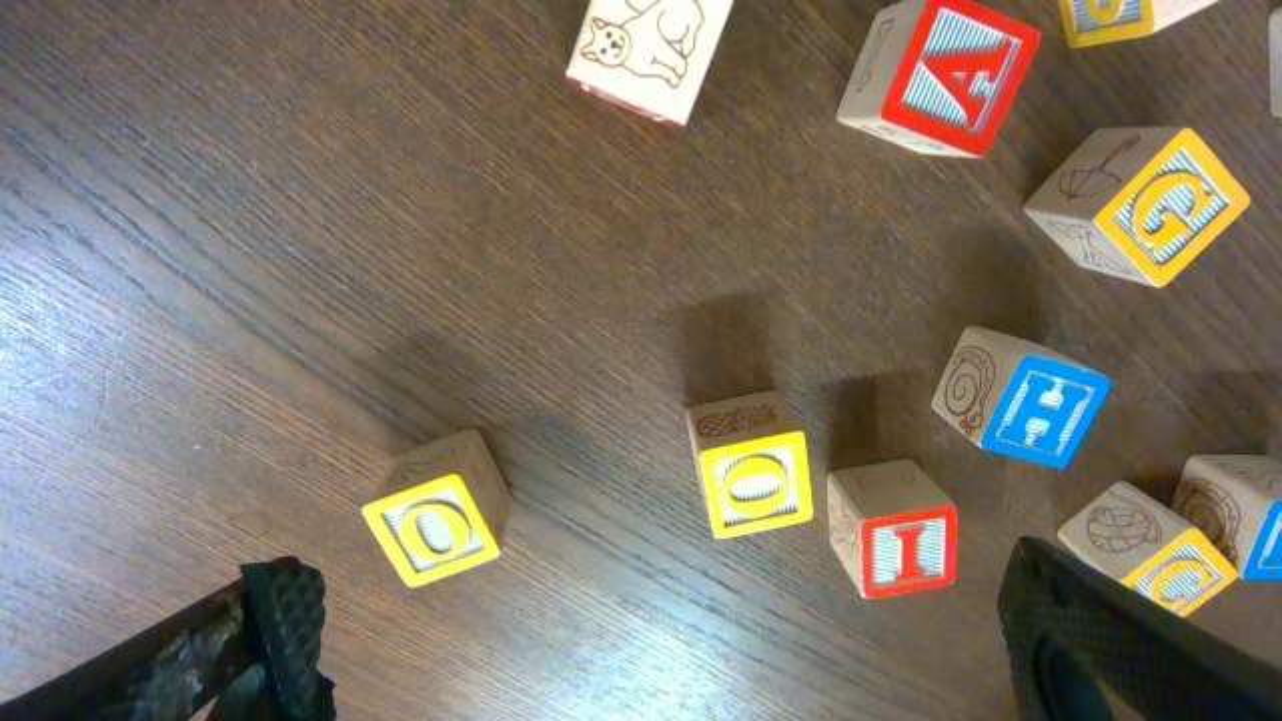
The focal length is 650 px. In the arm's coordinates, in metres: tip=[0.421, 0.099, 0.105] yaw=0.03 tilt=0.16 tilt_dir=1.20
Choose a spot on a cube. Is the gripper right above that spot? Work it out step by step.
Cube: at (960, 79)
Spot straight below the gripper: (614, 358)
Gap right in the image ≈ 0.081 m
Gap up in the image ≈ 0.080 m
Image right, in the arm's axes = (cos(yaw), sin(yaw)) = (cos(0.03), sin(0.03)) = (1.000, 0.030)
Image up, in the arm's axes = (-sin(yaw), cos(yaw)) = (-0.030, 1.000)
Move = gap right × image right + gap up × image up = 0.081 × (1.000, 0.030) + 0.080 × (-0.030, 1.000) = (0.079, 0.082) m
Goal = tip + move = (0.421, 0.099) + (0.079, 0.082) = (0.500, 0.181) m
Distance to move = √(0.079² + 0.082²) = 0.114 m
Lined up (within 0.02 m)? 0.114 ≥ 0.02, so no
